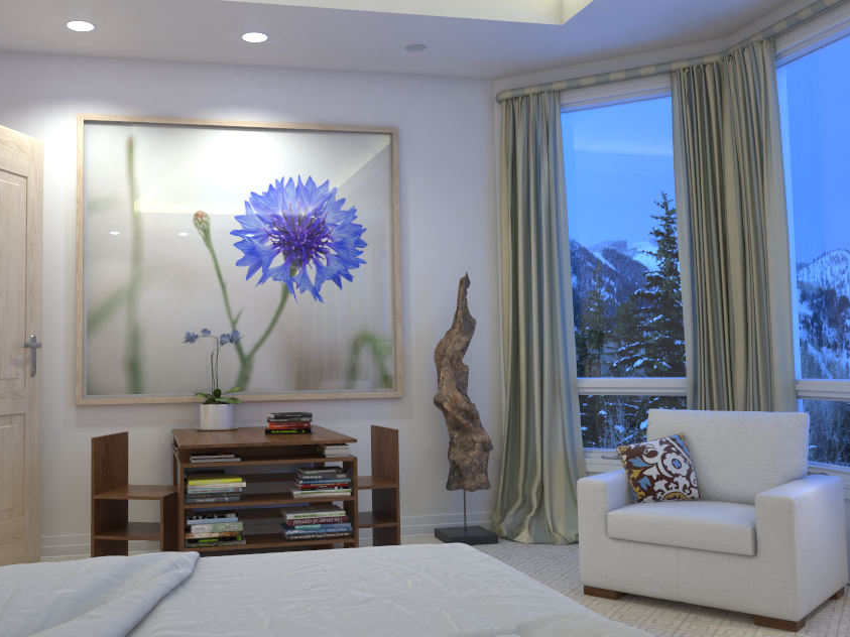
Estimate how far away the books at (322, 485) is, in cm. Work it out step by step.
Edges: (295, 485), (350, 483)
Physical span ≈ 23.7 cm
Span in pixels = sqrt((350 - 295)^2 + (485 - 483)^2) = 55 px
Focal length ≈ 890 px
Depth = focal length * physical span / span in pixels = 890 * 23.7 / 55 = 383.5 cm
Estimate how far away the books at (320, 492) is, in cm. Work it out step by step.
Edges: (289, 490), (351, 493)
Physical span ≈ 26.7 cm
Span in pixels = sqrt((351 - 289)^2 + (493 - 490)^2) = 62 px
Depth = focal length * physical span / span in pixels = 890 * 26.7 / 62 = 383.3 cm
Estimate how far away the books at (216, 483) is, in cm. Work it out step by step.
Edges: (186, 486), (245, 482)
Physical span ≈ 24.8 cm
Span in pixels = sqrt((245 - 186)^2 + (486 - 482)^2) = 59 px
Depth = focal length * physical span / span in pixels = 890 * 24.8 / 59 = 374.1 cm
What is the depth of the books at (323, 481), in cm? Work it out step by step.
Edges: (296, 481), (351, 478)
Physical span ≈ 24.1 cm
Span in pixels = sqrt((351 - 296)^2 + (481 - 478)^2) = 55 px
Depth = focal length * physical span / span in pixels = 890 * 24.1 / 55 = 390.0 cm
